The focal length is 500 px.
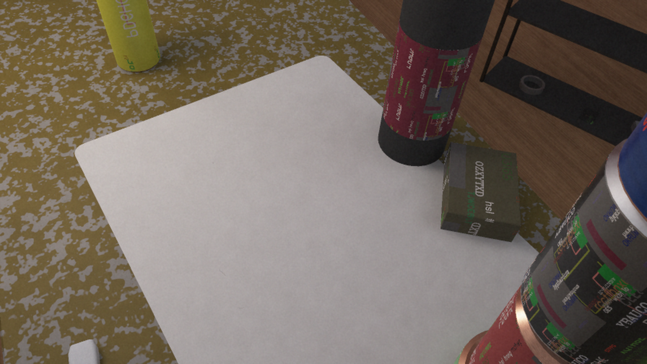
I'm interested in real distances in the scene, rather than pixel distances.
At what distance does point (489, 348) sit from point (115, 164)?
40.4 cm

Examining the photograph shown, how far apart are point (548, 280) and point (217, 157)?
1.231ft

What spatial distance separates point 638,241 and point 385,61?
504mm

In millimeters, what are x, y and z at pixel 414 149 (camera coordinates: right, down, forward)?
(95, -34, 526)

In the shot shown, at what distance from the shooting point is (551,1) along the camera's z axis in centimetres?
188.4

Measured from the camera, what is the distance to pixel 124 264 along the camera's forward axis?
45.4 cm

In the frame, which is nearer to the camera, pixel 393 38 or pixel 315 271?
pixel 315 271

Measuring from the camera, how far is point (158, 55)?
0.631 meters

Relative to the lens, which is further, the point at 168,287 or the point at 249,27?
the point at 249,27

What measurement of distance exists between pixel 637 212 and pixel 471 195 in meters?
0.294

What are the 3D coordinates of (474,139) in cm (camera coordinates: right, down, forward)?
(17.3, -4.9, 57.8)

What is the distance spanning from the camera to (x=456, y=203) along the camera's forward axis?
479 mm

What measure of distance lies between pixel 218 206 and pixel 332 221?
0.114 meters

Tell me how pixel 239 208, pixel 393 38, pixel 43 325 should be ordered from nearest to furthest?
pixel 43 325 < pixel 239 208 < pixel 393 38

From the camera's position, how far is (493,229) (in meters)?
0.478

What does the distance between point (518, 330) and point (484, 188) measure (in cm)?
22.8

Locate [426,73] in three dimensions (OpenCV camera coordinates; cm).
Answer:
(9.2, -9.8, 45.3)

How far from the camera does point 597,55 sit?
2.217 m

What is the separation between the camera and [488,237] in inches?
19.28

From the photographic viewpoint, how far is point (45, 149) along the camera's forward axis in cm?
53.7

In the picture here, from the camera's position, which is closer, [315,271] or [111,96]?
[315,271]

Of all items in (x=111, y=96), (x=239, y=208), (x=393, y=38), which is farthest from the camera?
(x=393, y=38)

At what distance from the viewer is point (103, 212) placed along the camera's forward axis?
48.9 centimetres
